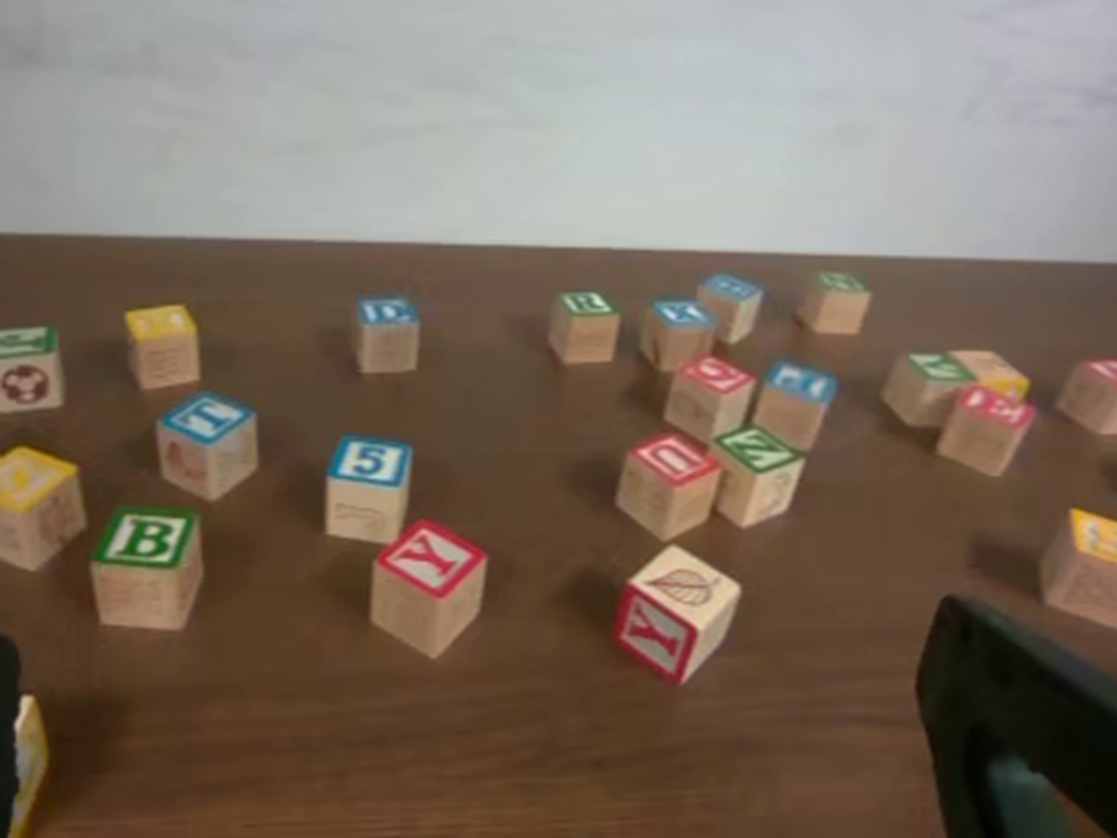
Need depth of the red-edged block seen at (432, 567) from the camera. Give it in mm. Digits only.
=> 304
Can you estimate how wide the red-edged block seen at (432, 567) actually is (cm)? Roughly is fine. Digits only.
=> 4
